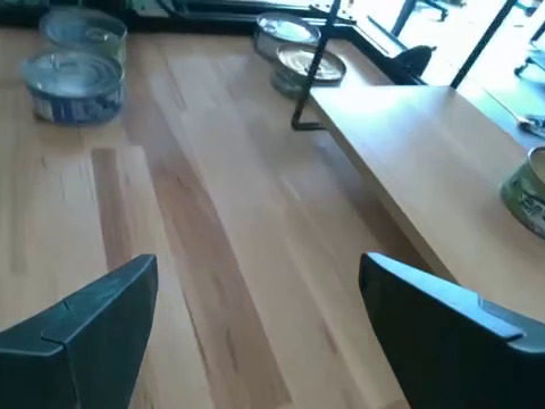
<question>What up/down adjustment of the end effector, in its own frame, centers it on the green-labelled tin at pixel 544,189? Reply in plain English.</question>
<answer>In the gripper's frame, the vertical correction needed to align with the green-labelled tin at pixel 544,189 is 1.0 in down.</answer>
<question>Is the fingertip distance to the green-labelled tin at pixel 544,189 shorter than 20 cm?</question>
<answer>No.</answer>
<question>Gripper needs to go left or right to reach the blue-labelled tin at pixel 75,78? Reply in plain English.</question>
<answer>Relative to the gripper, the blue-labelled tin at pixel 75,78 is on the left.</answer>
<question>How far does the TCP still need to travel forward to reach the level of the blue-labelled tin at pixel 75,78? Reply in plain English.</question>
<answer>The forward offset of the blue-labelled tin at pixel 75,78 from the gripper's fingertips along the tool axis is 9.7 in.</answer>
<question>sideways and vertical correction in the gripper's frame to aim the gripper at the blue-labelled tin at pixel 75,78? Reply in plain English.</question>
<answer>The alignment correction needed for the blue-labelled tin at pixel 75,78 in the gripper's own frame is 5.8 in left and 1.8 in up.</answer>
